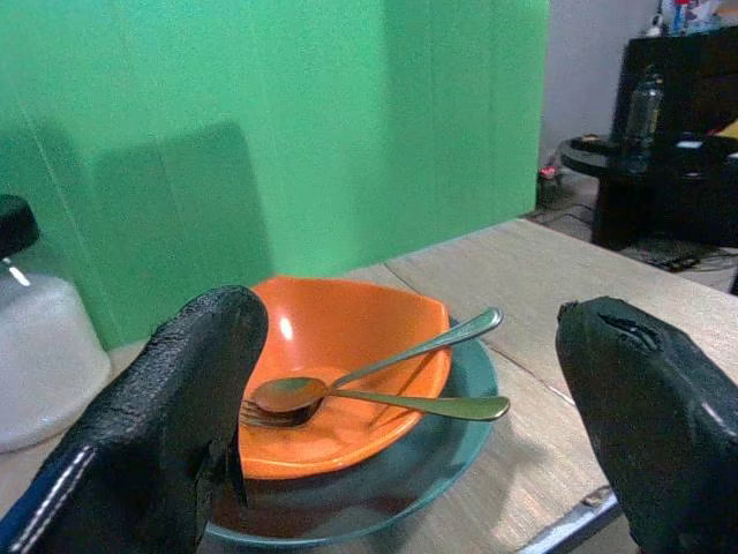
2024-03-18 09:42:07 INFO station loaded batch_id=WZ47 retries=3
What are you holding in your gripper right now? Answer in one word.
Nothing
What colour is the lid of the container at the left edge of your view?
Black
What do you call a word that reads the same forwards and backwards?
A word that reads the same forwards and backwards is called a palindrome.
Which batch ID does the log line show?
The log line shows batch ID WZ47.
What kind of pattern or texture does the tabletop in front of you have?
The tabletop has a pale, wood-like grain with dark seams running across it.
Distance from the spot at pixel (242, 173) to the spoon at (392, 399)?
0.275 m
